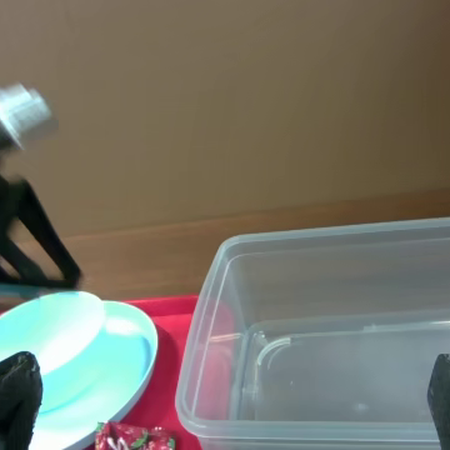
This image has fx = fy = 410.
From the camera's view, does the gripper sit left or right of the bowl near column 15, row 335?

right

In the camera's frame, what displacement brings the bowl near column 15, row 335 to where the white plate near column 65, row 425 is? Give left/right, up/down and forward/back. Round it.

right by 7 centimetres / down by 5 centimetres / back by 6 centimetres

